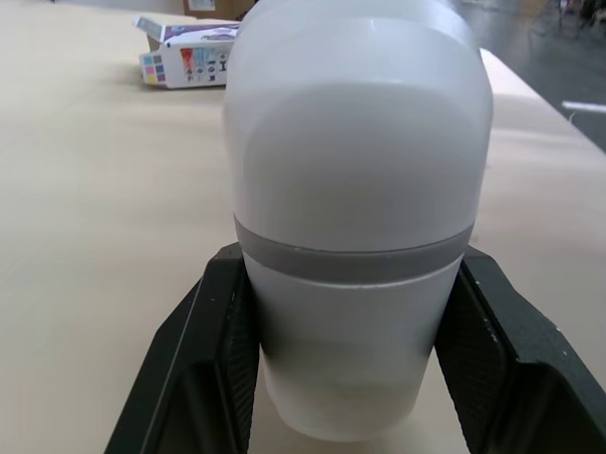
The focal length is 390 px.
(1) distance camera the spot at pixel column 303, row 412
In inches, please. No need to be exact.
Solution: 3
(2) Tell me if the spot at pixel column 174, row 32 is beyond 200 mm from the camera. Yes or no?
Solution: Yes.
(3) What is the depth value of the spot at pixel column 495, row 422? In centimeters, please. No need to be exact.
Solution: 6
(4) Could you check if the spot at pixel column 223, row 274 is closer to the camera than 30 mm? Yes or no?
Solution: No.
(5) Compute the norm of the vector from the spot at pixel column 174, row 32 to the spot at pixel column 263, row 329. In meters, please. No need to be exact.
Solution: 0.33
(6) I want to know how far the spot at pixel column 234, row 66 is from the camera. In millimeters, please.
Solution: 65
